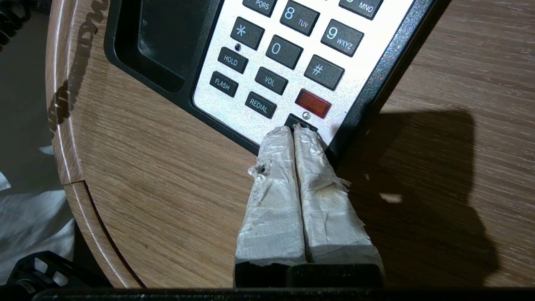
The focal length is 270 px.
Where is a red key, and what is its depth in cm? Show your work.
Position in the image: (307, 100)
Endpoints: (298, 95), (327, 111)
Apparent size = √((327 − 298)² + (111 − 95)²) = 33 px
Actual size ≈ 1.4 cm
Distance from the camera = focal length × actual size ÷ apparent size = 270 × 1.4 ÷ 33 = 11.5 cm
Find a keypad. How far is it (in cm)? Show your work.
Position in the image: (283, 51)
Endpoints: (269, 44), (298, 59)
Apparent size = √((298 − 269)² + (59 − 44)²) = 33 px
Actual size ≈ 1.5 cm
Distance from the camera = focal length × actual size ÷ apparent size = 270 × 1.5 ÷ 33 = 12.3 cm
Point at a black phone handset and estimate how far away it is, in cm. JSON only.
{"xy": [15, 14], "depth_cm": 18.0}
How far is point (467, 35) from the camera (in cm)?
11.9
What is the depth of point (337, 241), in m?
0.074
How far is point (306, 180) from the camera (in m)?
0.090
